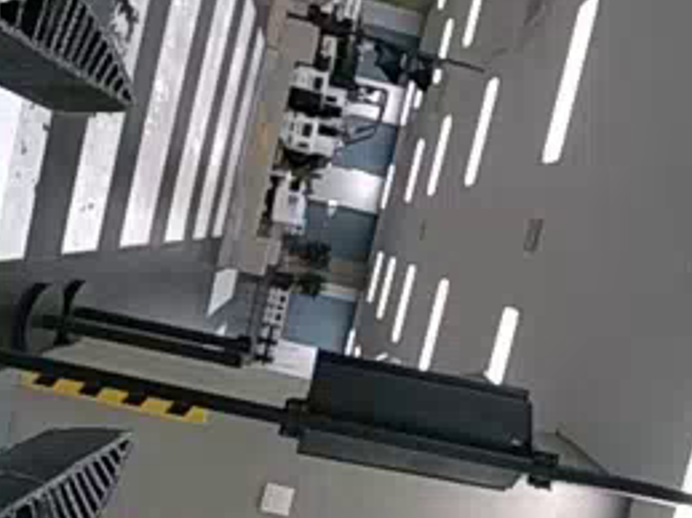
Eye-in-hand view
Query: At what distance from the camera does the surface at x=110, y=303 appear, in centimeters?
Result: Approximately 322.1 cm
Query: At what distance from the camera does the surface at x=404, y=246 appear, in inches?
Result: Approximately 383.9 in
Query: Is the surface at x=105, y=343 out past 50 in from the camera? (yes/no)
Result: Yes
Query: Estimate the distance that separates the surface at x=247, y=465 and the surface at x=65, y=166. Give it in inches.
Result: Approximately 56.4 in
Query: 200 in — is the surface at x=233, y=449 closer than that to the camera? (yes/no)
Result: Yes
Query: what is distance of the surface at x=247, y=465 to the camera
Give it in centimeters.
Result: Approximately 237.2 cm
